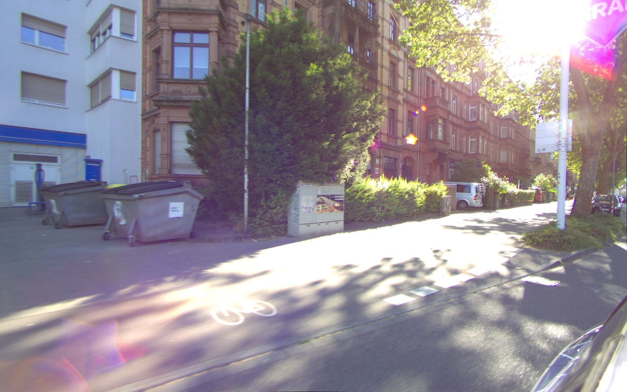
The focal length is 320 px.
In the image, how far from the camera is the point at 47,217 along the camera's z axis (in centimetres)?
1084

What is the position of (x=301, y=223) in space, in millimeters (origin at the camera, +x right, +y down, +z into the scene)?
(-212, 829, 8958)

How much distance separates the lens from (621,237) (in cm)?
1135

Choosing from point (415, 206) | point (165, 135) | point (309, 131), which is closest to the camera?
point (309, 131)

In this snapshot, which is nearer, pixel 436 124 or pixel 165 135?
pixel 165 135

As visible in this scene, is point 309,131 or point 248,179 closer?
point 248,179

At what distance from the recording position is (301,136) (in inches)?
361

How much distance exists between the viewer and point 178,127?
43.8ft

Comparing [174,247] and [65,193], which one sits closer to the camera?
[174,247]

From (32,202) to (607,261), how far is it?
65.2 feet

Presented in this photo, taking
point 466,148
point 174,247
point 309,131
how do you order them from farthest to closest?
point 466,148
point 309,131
point 174,247

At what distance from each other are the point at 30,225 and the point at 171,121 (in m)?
5.83

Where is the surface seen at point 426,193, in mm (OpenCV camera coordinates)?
(5922, 60, 16389)

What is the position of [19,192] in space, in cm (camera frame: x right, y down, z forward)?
(-1455, -1, 1628)

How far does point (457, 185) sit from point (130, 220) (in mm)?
17608

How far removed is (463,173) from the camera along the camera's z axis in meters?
27.3

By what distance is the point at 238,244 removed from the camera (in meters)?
7.66

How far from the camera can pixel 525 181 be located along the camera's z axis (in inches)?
1810

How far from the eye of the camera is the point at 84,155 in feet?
59.8

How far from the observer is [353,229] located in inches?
420

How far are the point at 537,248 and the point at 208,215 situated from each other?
965cm

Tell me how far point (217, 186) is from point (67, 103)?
45.9 feet

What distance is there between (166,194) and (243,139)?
2.42 metres
